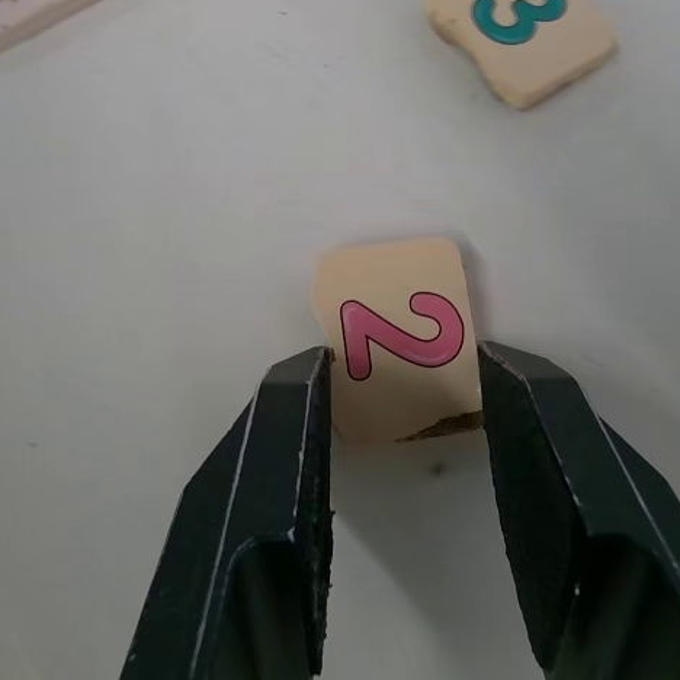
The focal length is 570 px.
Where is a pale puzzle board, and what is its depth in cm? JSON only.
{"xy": [391, 301], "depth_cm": 10.3}
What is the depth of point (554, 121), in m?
0.12
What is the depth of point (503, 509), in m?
0.09
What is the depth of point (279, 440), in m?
0.07
